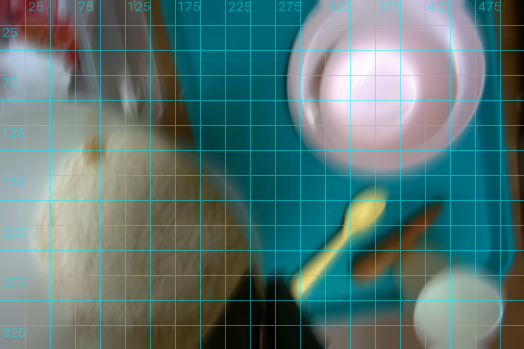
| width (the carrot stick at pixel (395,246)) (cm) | 2.5 |
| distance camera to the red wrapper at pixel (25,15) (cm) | 30.5 |
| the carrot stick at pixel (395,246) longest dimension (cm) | 11.7 |
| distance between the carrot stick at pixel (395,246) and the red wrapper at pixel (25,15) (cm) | 43.9 |
